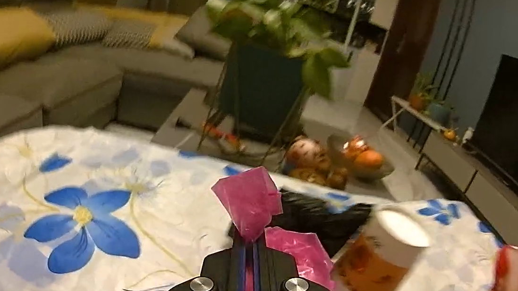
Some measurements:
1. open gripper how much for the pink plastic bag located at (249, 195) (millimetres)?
20 mm
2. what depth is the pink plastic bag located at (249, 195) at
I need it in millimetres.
105 mm
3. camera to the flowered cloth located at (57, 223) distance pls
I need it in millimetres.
182 mm
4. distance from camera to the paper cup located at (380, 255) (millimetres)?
192 mm
